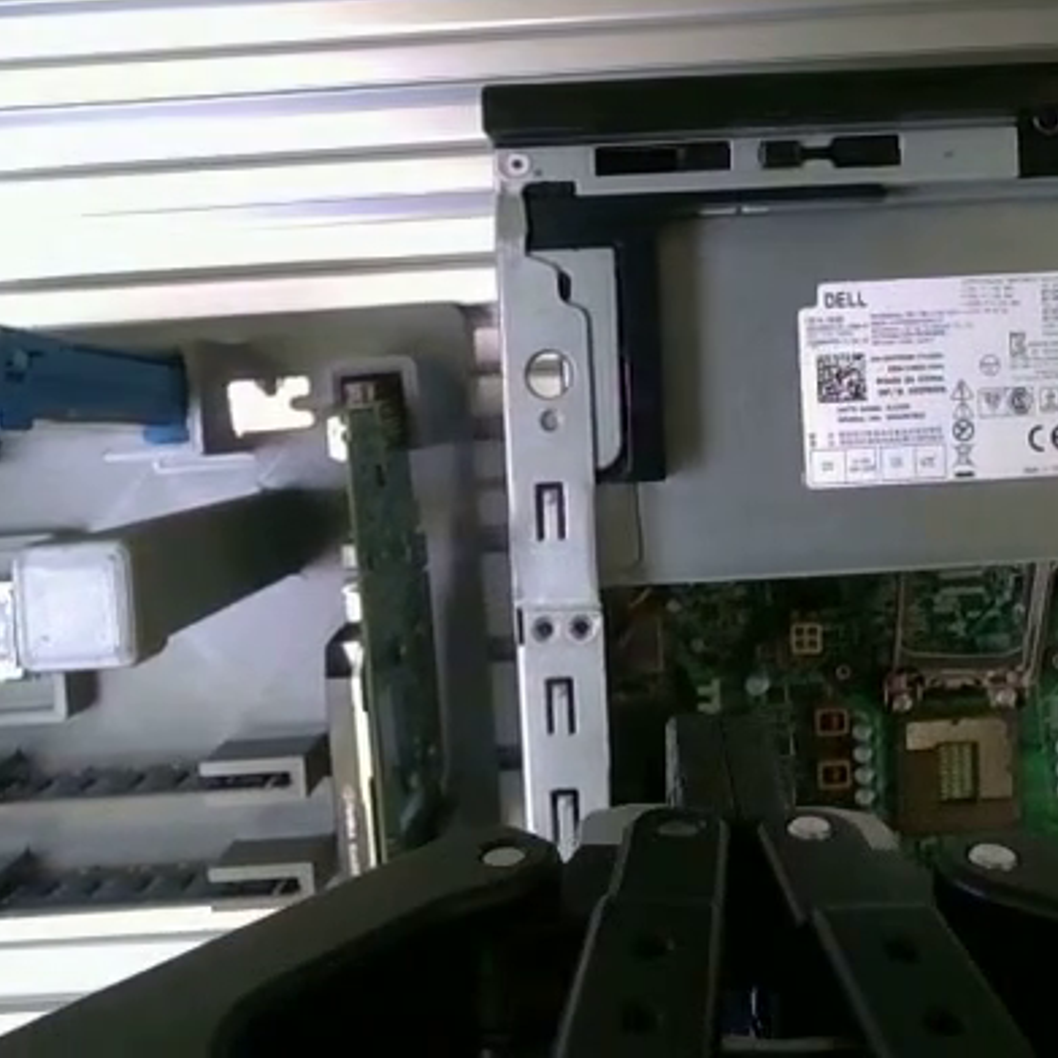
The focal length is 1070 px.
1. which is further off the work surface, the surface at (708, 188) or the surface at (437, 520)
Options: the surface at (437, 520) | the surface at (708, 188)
the surface at (708, 188)
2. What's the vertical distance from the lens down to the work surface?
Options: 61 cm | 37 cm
37 cm
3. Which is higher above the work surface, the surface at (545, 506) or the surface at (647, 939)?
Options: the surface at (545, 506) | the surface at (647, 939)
the surface at (647, 939)
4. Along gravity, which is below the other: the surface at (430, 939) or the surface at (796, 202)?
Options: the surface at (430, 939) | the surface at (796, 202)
the surface at (796, 202)
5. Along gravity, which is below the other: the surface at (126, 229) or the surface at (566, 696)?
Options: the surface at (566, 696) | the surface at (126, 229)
the surface at (126, 229)
